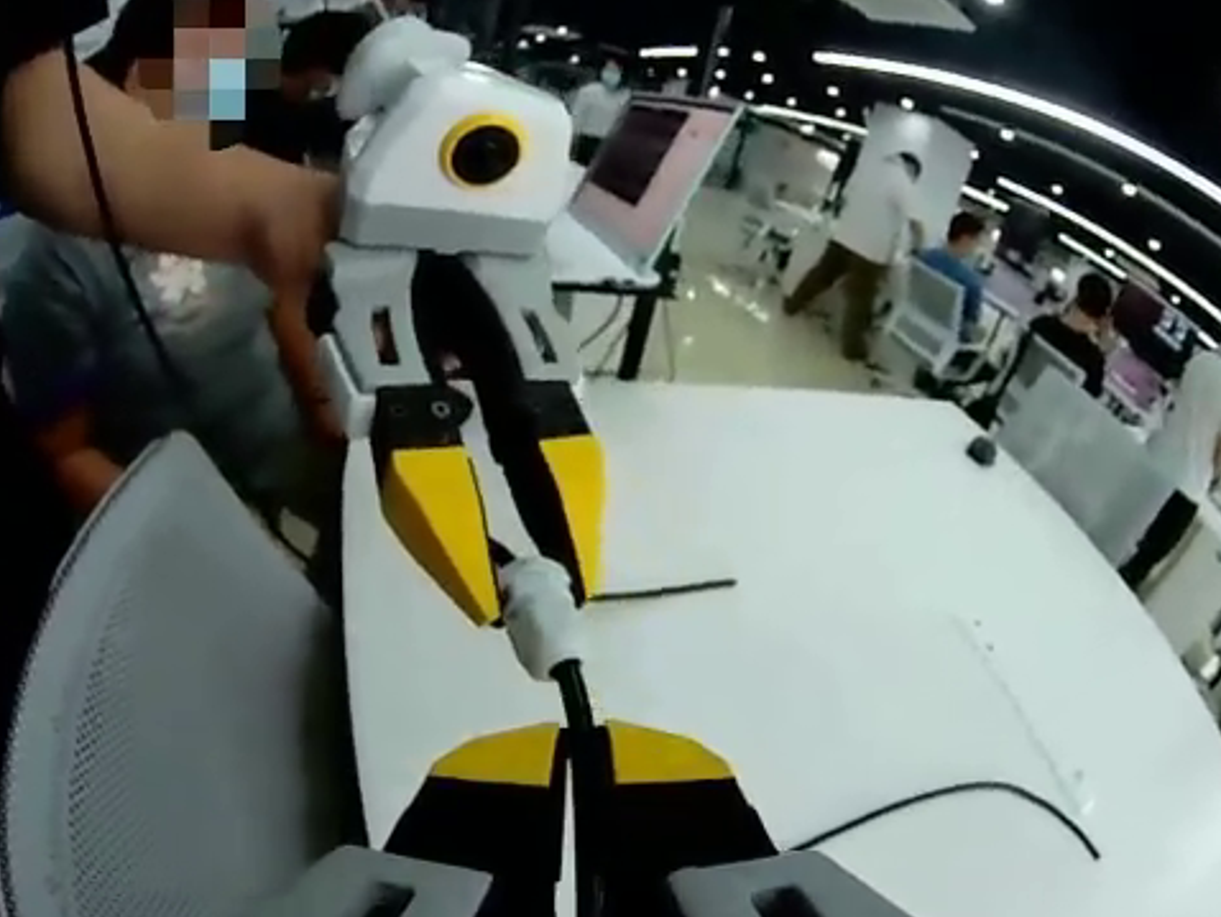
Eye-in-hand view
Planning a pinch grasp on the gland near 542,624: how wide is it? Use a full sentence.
The width across the gland near 542,624 works out to 2.0 cm.
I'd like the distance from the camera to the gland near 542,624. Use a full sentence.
The depth at the gland near 542,624 is 13.2 cm.
